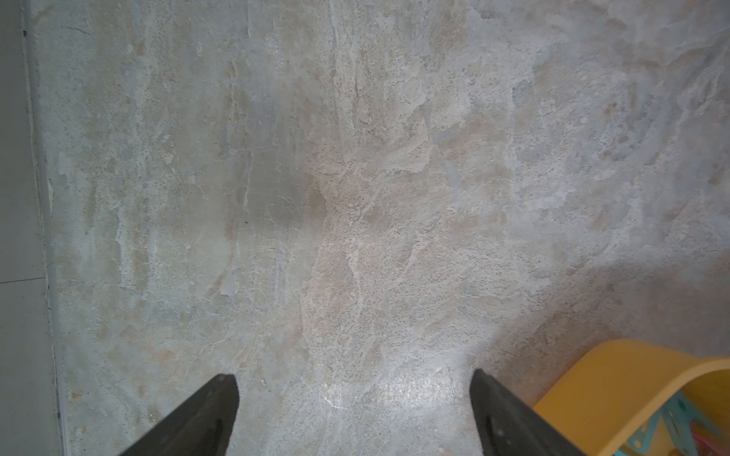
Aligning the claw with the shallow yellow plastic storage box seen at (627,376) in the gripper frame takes 17.0 centimeters right and 5.7 centimeters down.
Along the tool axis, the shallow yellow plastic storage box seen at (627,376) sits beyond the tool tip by 4.3 centimeters.
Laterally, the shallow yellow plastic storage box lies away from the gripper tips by 17.0 centimeters right.
